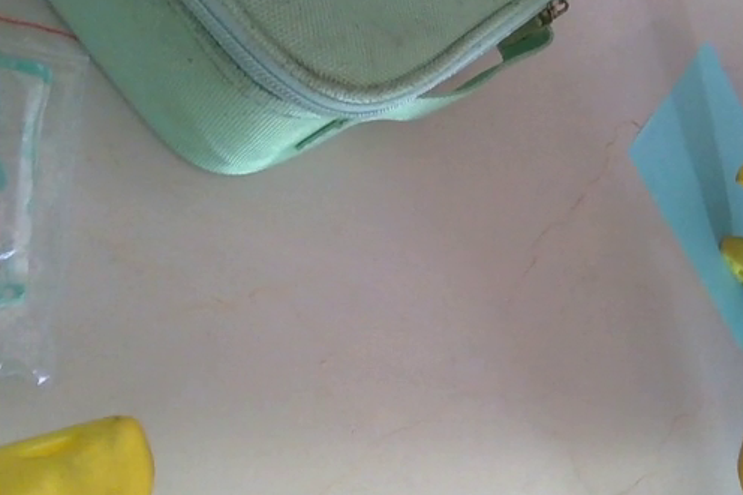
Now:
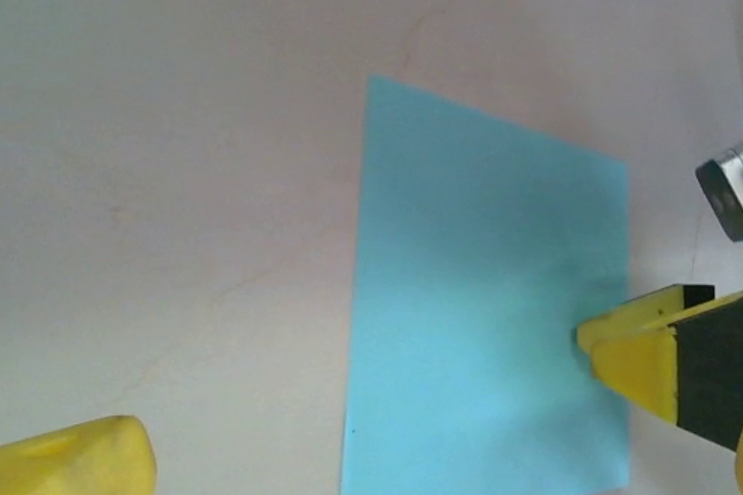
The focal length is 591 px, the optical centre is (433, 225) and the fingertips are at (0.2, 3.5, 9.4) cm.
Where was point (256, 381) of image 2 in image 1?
out of view
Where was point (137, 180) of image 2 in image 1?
[339, 340]
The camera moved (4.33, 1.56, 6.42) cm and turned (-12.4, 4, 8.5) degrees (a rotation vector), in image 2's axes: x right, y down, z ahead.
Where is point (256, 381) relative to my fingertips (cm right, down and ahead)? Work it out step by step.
In image 1: out of view, so can't triangulate
Depth ≈ 21.5 cm
Right of the camera = (x - centre x) · depth / focal length = (256 - 433) · 21.5 / 591 = -6.4 cm
Down from the camera = (y - centre y) · depth / focal length = (381 - 225) · 21.5 / 591 = 5.7 cm
Offset = (right, down, depth) - fingertips = (-6.4, 5.7, 21.5) - (0.2, 3.5, 9.4) = (-6.6, 2.2, 12.1) cm
Between the fingers? no
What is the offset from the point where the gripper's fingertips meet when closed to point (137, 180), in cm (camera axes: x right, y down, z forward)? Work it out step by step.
In image 1: (339, 340)
Lens distortion: small
Corrected for the turn = (339, 340) rotated by (12.4, -4, -8.5) degrees = (307, 227)
Disparity in x = 307 - 137 = 170 px
Pixels from centre = 307 - 433 = -126 px
Depth = (focal length · move right - pixels from centre · move ahead) / disparity = (591 · 4.33 - (-126) · 6.42) / 170 = (2559.03 - (-808.92)) / 170 = 3367.95 / 170 = 19.8 cm
Right of the camera = (x - centre x) · depth / focal length = (137 - 433) · 19.8 / 591 = -9.9 cm
Down from the camera = (y - centre y) · depth / focal length = (180 - 225) · 19.8 / 591 = -1.5 cm
Offset = (right, down, depth) - fingertips = (-9.9, -1.5, 19.8) - (0.2, 3.5, 9.4) = (-10.1, -5.0, 10.4) cm
Between the fingers? no
